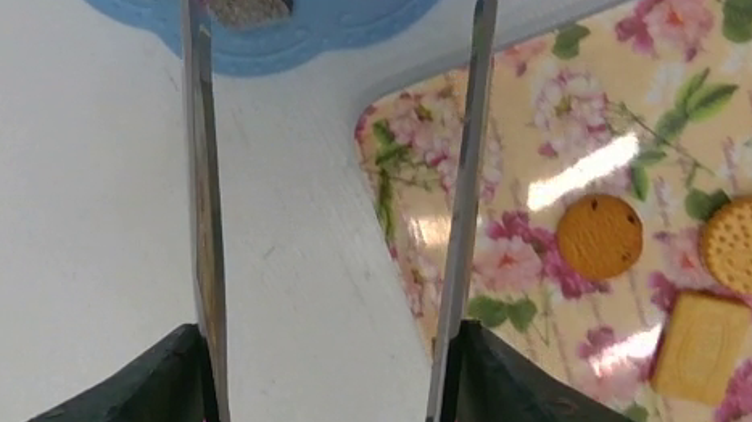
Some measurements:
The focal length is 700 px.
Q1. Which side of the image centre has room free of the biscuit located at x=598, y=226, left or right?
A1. Left.

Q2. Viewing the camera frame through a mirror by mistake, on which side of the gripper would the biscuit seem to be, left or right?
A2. Left.

